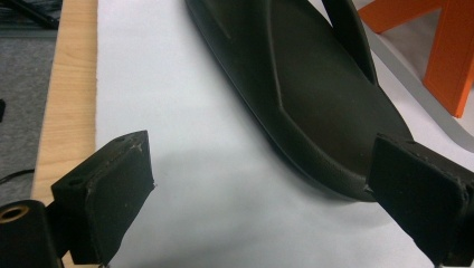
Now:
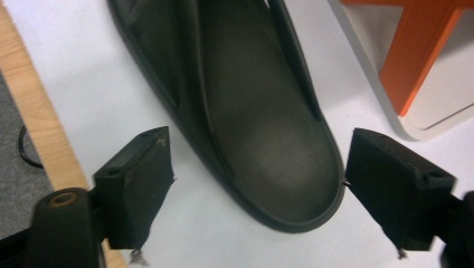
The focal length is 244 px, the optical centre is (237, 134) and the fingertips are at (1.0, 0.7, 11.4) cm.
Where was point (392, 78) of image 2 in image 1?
[439, 80]
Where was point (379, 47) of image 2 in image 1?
[415, 66]
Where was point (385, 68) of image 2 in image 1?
[428, 74]
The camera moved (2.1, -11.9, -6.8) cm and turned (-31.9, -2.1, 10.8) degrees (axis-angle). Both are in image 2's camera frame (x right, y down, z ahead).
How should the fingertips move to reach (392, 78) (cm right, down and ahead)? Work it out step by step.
In image 1: (439, 80)
Lens distortion: small
With the camera's turn undone = (439, 80) rotated by (31.9, 2.1, -10.8) degrees = (515, -180)
Shift in y = -180 - 78 = -258 px
Pixels from centre = -180 - 134 = -314 px
Depth = (focal length * move down - pixels from centre * move ahead) / shift = (244 * (-11.9) - (-314) * (-6.8)) / (-258) = (-2903.6 - 2135.2) / (-258) = -5038.8 / (-258) = 19.5 cm
Right of the camera: about 12.6 cm
Down from the camera: about -4.5 cm
Offset = (right, down, depth) - fingertips = (12.6, -4.5, 19.5) - (1.0, 0.7, 11.4) = (11.6, -5.2, 8.1) cm
Between the fingers? no
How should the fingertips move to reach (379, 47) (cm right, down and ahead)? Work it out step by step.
In image 1: (415, 66)
Lens distortion: small
With the camera's turn undone = (415, 66) rotated by (31.9, 2.1, -10.8) degrees = (484, -202)
Shift in y = -202 - 47 = -249 px
Pixels from centre = -202 - 134 = -336 px
Depth = (focal length * move down - pixels from centre * move ahead) / shift = (244 * (-11.9) - (-336) * (-6.8)) / (-249) = (-2903.6 - 2284.8) / (-249) = -5188.4 / (-249) = 20.8 cm
Right of the camera: about 12.3 cm
Down from the camera: about -7.5 cm
Offset = (right, down, depth) - fingertips = (12.3, -7.5, 20.8) - (1.0, 0.7, 11.4) = (11.3, -8.2, 9.4) cm
Between the fingers? no
